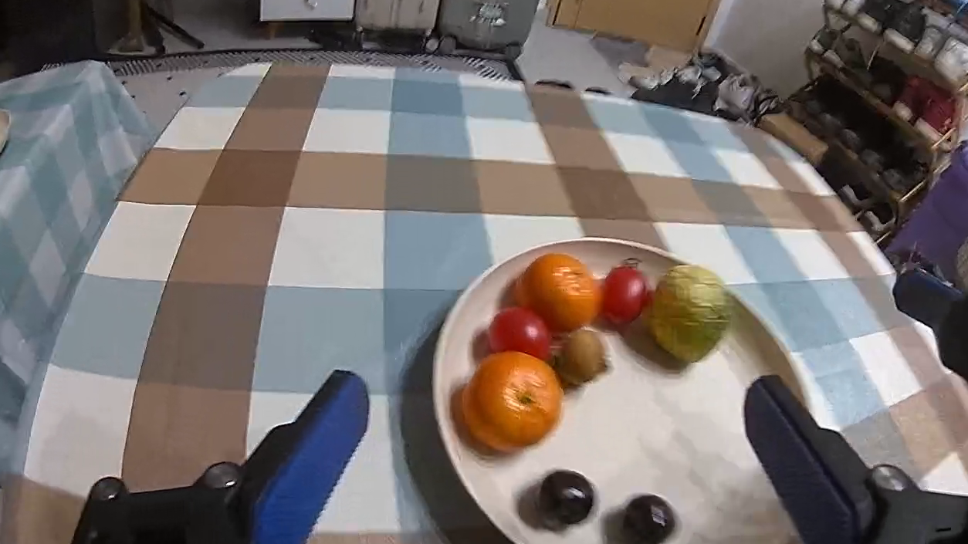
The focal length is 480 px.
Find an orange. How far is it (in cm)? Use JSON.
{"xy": [512, 400], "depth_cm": 17.7}
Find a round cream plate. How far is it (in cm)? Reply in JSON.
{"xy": [770, 345], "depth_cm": 25.9}
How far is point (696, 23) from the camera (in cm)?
247.2
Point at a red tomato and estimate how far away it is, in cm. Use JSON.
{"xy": [520, 333], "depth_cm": 21.2}
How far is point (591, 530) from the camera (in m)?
0.175
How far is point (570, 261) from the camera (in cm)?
24.1
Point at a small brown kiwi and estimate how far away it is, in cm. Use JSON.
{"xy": [582, 356], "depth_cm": 21.6}
